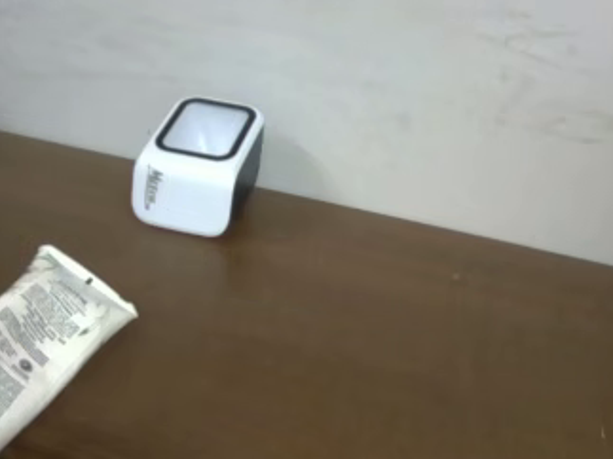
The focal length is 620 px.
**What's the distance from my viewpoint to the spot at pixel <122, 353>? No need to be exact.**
The scene depth at the spot at pixel <122, 353> is 15 in.

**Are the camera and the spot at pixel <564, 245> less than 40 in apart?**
yes

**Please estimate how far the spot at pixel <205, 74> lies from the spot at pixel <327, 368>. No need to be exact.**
In the real scene, the spot at pixel <205, 74> and the spot at pixel <327, 368> are separated by 14 in, point to point.

